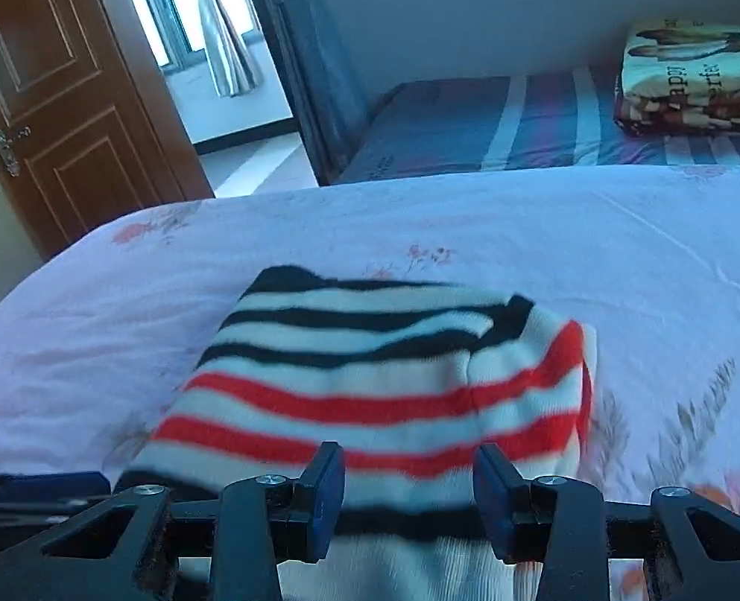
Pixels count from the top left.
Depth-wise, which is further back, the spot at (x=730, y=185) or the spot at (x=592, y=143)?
the spot at (x=592, y=143)
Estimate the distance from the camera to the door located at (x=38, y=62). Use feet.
5.9 ft
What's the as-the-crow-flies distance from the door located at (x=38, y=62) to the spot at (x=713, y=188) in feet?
7.6 ft
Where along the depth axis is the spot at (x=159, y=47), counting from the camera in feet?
12.3 ft
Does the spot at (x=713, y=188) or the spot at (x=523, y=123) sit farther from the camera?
the spot at (x=523, y=123)
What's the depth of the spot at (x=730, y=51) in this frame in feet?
3.4 ft
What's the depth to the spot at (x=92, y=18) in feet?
6.5 ft
